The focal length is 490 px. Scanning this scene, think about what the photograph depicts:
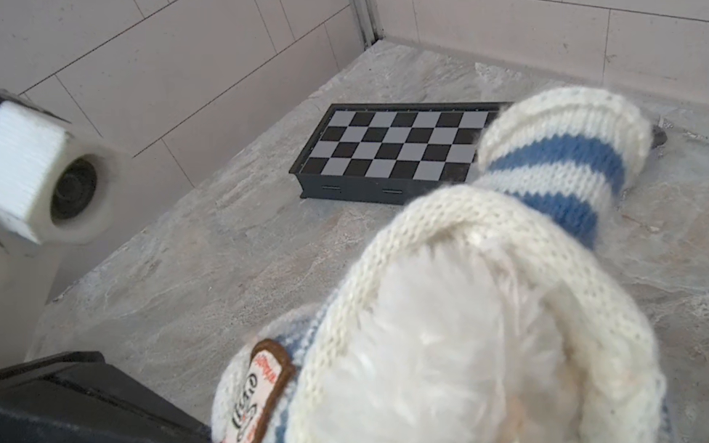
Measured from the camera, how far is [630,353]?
80mm

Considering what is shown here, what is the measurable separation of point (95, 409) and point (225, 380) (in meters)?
0.05

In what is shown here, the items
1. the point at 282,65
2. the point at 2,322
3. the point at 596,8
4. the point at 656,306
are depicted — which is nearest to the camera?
the point at 2,322

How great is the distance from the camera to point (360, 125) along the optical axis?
0.60 meters

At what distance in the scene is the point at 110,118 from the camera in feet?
2.17

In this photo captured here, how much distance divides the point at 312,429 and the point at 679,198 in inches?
18.48

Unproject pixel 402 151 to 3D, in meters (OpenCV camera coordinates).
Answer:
(0.053, -0.068, 0.541)

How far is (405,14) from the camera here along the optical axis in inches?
31.35

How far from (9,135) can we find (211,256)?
440 mm

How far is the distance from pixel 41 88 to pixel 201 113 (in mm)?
189

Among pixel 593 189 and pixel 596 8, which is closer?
pixel 593 189

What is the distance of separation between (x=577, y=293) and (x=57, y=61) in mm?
670

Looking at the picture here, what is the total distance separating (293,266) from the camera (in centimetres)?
52.4

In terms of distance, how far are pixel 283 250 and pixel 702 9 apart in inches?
19.30

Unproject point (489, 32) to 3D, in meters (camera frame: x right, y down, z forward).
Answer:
(0.191, -0.243, 0.696)

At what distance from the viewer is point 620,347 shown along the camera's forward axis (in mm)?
81

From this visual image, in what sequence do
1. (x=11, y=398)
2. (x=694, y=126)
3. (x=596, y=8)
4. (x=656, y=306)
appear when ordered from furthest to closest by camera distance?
1. (x=596, y=8)
2. (x=694, y=126)
3. (x=656, y=306)
4. (x=11, y=398)

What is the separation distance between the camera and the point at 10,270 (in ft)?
0.52

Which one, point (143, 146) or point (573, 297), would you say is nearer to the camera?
point (573, 297)

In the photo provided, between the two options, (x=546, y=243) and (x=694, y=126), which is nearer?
(x=546, y=243)

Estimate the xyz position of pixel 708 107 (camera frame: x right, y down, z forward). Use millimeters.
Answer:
(388, -115, 516)

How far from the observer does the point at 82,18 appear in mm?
615

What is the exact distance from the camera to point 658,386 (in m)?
0.08
